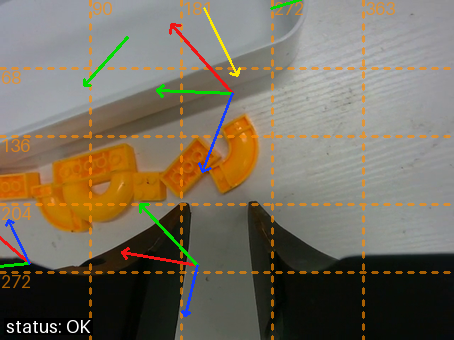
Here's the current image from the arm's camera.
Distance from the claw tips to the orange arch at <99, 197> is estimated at 0.070 meters.
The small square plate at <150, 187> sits 0.041 meters from the gripper's fingertips.
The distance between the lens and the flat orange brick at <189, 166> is 0.154 meters.
